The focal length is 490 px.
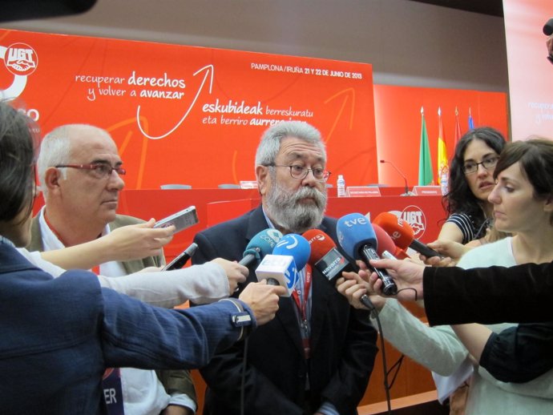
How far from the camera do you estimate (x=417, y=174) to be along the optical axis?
791 cm

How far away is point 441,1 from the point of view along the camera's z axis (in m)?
8.49

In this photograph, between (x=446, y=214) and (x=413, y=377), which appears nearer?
(x=413, y=377)

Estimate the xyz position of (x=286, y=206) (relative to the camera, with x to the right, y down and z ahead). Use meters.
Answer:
(0.04, 0.00, 1.94)

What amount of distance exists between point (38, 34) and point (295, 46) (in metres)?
3.70

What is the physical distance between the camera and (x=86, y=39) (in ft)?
18.5

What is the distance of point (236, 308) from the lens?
116 centimetres

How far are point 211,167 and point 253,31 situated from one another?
2502mm

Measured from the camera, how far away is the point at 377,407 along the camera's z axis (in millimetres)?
2332

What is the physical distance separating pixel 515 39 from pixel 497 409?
18.9 feet

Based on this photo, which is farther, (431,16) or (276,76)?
(431,16)

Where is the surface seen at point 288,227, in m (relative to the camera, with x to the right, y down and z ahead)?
(0.05, 0.08, 1.93)

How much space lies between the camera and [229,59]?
6363mm

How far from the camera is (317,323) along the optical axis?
1.69 m

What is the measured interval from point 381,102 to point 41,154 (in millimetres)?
6740

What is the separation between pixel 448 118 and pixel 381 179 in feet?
5.24

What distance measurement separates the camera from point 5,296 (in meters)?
0.84

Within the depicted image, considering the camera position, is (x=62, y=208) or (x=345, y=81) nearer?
(x=62, y=208)

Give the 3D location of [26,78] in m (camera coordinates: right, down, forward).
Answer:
(-2.75, -1.42, 5.39)

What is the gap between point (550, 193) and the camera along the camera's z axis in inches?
59.9

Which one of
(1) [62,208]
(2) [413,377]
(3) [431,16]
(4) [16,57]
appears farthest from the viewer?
(3) [431,16]

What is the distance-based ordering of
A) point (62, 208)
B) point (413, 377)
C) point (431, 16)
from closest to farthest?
point (62, 208) < point (413, 377) < point (431, 16)

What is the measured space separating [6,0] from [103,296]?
6.60ft
